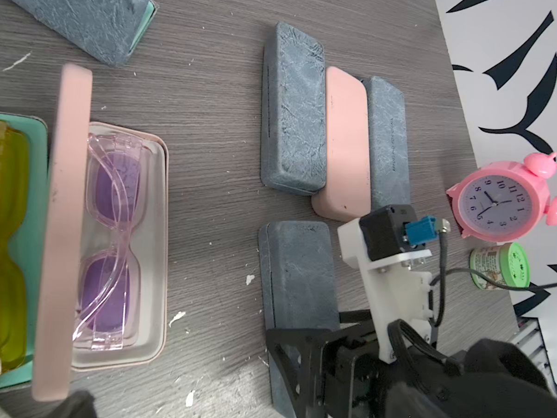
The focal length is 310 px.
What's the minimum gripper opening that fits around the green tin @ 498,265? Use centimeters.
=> 7.9
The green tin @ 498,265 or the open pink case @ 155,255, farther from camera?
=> green tin
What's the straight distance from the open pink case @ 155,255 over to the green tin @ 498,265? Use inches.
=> 19.5
